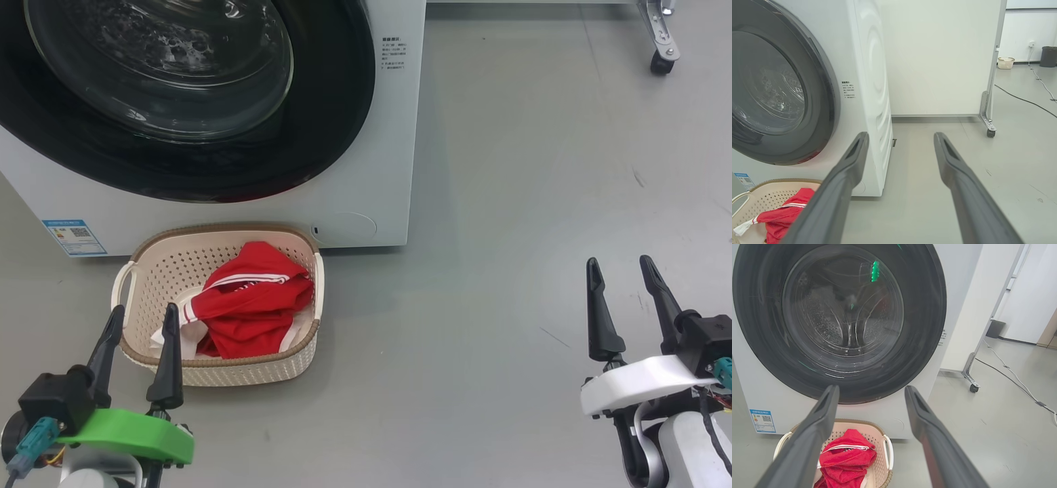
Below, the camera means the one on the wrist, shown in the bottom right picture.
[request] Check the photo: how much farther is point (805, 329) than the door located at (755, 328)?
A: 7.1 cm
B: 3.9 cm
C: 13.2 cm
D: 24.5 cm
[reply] A: 7.1 cm
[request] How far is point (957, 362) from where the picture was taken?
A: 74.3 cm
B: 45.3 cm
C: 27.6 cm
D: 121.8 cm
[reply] D: 121.8 cm
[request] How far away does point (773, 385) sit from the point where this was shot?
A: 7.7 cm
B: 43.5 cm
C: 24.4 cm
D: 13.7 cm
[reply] B: 43.5 cm
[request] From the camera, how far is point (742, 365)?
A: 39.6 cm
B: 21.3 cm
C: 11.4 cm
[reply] A: 39.6 cm
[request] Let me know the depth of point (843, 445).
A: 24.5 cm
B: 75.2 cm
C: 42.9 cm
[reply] C: 42.9 cm
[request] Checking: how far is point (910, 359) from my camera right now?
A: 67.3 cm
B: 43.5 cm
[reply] B: 43.5 cm
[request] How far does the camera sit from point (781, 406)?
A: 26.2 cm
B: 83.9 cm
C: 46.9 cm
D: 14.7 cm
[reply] C: 46.9 cm
